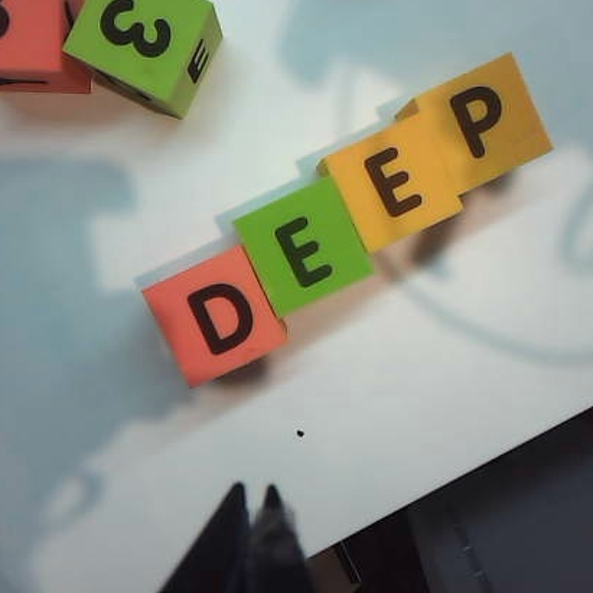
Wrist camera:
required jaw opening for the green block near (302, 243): 4.9 cm
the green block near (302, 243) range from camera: 30.2 cm
